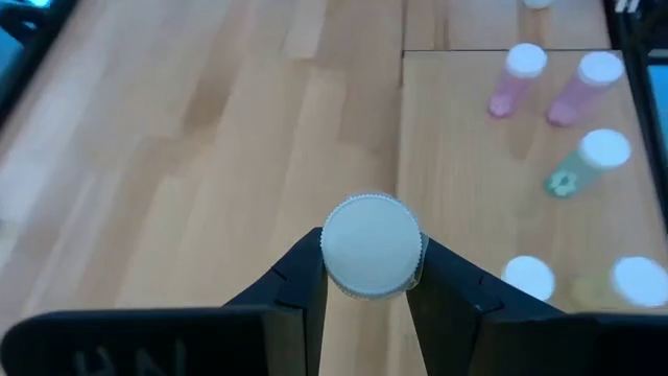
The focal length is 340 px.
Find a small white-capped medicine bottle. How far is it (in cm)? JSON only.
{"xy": [372, 248], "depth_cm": 9.0}
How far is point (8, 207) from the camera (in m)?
0.379
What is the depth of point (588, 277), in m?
0.239
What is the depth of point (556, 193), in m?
0.265
